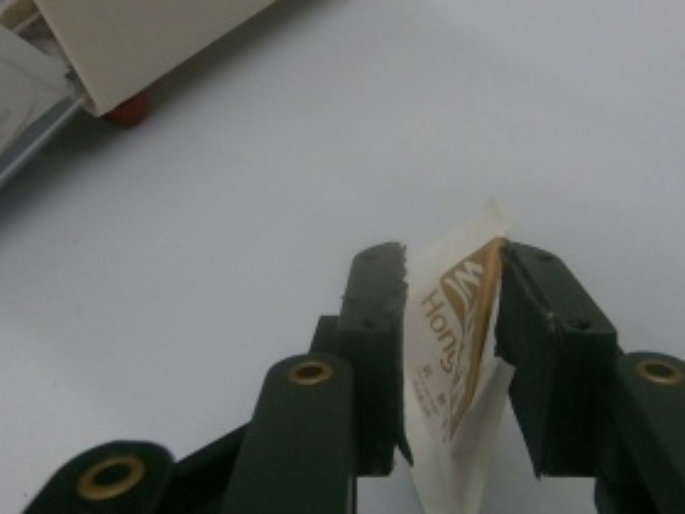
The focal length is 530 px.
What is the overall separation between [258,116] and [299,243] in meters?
0.063

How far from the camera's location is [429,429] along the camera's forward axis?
0.316 ft

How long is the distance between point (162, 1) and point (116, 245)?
80mm

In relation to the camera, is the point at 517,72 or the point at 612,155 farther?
the point at 517,72

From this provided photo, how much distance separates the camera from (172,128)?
20.0cm

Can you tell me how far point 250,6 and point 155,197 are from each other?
0.275 feet

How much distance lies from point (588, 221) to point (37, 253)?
6.63 inches

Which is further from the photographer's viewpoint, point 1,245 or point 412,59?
point 412,59

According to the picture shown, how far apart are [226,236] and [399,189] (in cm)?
5.6

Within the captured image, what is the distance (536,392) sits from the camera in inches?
3.01

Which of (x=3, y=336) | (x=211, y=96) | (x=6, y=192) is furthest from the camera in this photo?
(x=211, y=96)

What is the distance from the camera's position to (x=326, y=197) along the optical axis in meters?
0.173

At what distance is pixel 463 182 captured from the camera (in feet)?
0.561

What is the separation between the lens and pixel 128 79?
0.182 metres

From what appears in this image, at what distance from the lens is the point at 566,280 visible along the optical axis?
8.3 centimetres

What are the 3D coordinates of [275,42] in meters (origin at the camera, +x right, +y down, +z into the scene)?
(-0.028, -0.090, 0.227)

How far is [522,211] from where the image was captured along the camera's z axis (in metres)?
0.162

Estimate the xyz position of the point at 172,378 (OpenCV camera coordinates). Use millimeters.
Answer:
(-43, 31, 142)

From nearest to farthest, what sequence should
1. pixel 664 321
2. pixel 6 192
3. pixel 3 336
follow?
1. pixel 664 321
2. pixel 3 336
3. pixel 6 192

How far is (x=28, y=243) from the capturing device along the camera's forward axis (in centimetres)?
17.5

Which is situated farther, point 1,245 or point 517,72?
point 517,72

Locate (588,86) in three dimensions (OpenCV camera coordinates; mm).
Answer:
(94, -65, 193)
